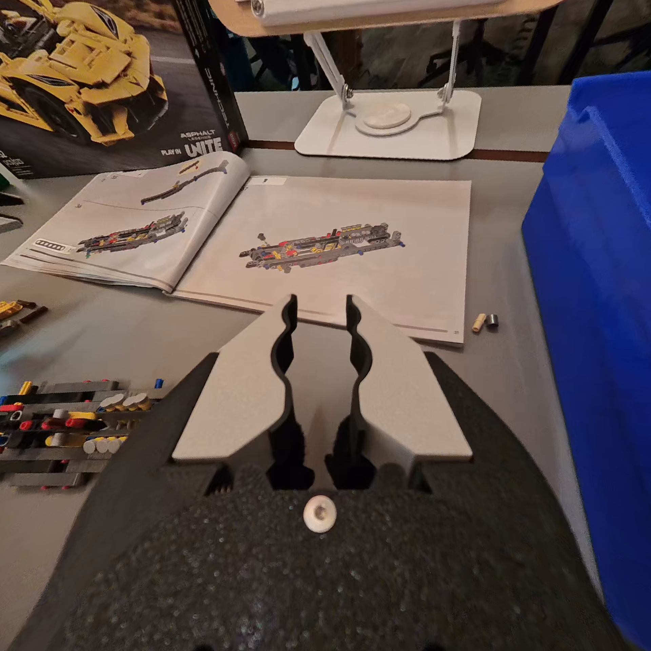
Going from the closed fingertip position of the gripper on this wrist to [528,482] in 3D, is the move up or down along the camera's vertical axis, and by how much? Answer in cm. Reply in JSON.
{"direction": "down", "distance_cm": 4.8}

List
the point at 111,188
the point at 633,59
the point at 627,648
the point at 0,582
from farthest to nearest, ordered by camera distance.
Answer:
1. the point at 633,59
2. the point at 111,188
3. the point at 0,582
4. the point at 627,648

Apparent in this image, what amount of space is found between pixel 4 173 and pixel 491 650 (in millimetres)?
781

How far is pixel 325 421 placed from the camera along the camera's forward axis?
0.614ft

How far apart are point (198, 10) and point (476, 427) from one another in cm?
45.4

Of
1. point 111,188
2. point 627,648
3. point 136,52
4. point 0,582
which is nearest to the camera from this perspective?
point 627,648

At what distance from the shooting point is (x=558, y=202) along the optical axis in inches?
7.22

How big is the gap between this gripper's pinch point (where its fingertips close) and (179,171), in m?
0.344

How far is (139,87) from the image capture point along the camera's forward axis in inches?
12.44

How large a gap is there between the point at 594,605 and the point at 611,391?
0.126 metres

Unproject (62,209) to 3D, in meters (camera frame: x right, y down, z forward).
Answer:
(-0.369, -0.163, 0.383)

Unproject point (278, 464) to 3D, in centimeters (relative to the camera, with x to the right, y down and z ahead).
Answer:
(-3.0, 8.8, 17.4)

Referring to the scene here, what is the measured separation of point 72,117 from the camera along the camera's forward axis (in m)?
0.353

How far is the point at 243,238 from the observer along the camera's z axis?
28.9 cm

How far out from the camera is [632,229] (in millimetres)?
118

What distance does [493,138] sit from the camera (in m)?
0.323

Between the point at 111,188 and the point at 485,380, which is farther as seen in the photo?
the point at 111,188

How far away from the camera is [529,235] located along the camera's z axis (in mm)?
229

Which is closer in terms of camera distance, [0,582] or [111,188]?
[0,582]

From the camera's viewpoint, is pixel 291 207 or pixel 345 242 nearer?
pixel 345 242

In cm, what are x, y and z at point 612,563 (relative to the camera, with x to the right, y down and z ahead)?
(12.9, 10.7, 12.3)

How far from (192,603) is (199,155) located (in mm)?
460

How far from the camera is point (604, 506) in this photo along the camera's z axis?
130 millimetres

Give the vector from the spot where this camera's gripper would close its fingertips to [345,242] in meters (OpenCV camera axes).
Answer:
(0.020, -0.066, 0.116)

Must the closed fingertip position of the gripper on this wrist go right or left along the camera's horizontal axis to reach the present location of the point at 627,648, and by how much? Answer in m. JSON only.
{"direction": "right", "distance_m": 0.044}

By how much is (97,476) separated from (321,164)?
38.1 centimetres

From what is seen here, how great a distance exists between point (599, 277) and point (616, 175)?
4.8cm
